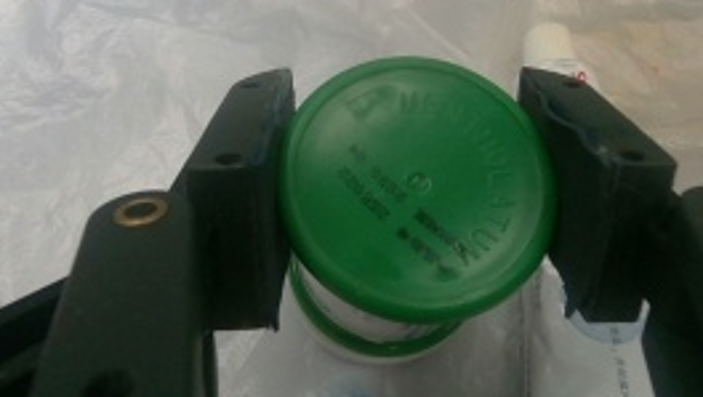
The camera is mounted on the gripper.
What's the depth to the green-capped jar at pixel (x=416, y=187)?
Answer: roughly 7.6 centimetres
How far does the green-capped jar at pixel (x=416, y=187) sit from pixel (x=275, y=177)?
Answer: roughly 1.9 centimetres
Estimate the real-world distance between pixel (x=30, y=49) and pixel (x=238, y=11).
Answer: roughly 6.1 centimetres
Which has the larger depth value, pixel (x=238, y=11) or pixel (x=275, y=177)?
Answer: pixel (x=238, y=11)
